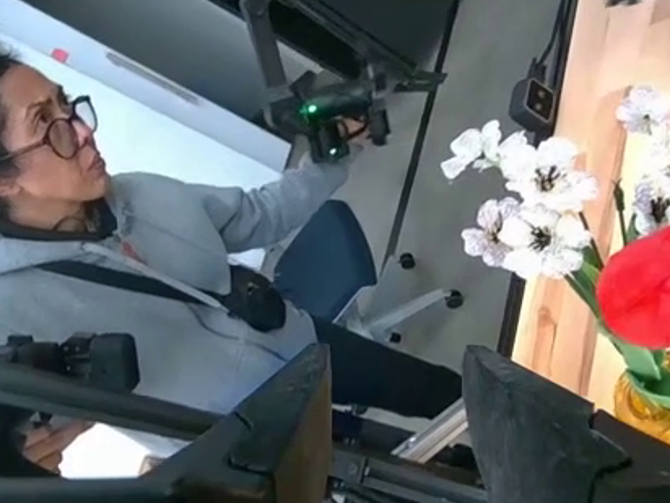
TCP correction for the red tulip: right 6.9 cm, up 0.6 cm
